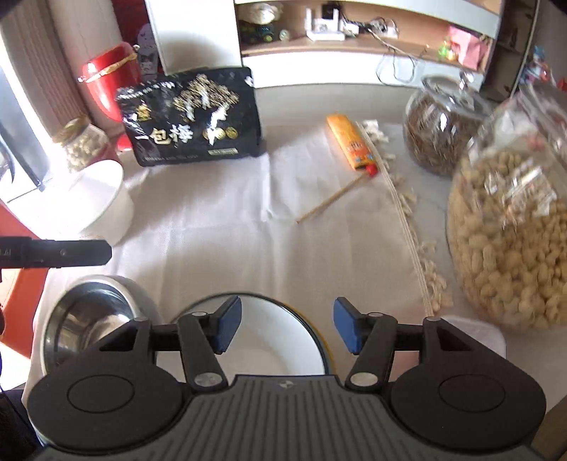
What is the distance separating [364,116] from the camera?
1.234 m

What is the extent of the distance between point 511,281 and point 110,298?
438 mm

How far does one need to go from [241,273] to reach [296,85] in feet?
4.803

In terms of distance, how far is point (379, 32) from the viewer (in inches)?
51.89

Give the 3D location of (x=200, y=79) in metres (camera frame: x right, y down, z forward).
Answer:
(-0.126, -0.234, 0.322)

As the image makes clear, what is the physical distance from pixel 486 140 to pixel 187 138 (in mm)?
426

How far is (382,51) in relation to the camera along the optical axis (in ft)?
4.006

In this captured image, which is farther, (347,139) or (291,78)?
(291,78)

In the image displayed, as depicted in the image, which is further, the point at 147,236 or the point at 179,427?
the point at 147,236

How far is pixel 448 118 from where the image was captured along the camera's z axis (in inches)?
12.36

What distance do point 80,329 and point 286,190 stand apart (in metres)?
0.358

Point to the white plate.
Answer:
(262, 340)

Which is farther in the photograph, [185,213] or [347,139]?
[347,139]

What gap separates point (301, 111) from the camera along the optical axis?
49.33 inches

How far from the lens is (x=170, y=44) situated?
1.051 metres

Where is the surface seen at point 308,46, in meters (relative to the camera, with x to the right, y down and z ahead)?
(0.129, -1.102, 1.219)

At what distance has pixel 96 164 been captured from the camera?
343 mm

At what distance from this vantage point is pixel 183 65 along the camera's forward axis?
1.178 metres
